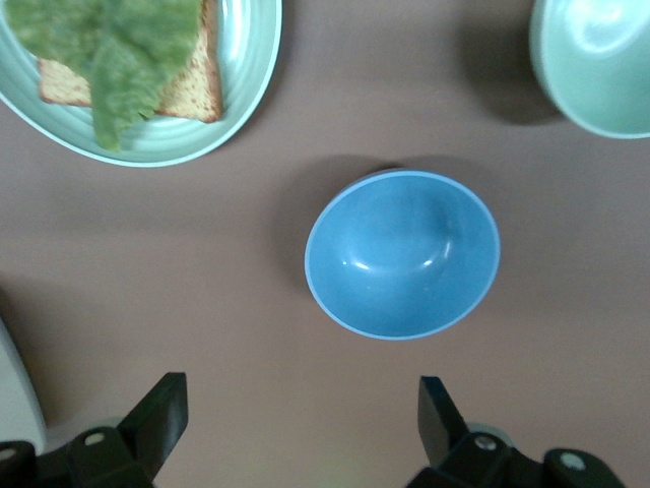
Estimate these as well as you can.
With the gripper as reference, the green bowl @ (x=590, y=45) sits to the right.
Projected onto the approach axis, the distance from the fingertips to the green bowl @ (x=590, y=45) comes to 4.0 inches.
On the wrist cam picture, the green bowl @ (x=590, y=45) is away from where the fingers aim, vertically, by 7.2 inches up.
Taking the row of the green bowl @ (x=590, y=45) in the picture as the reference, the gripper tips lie below it.
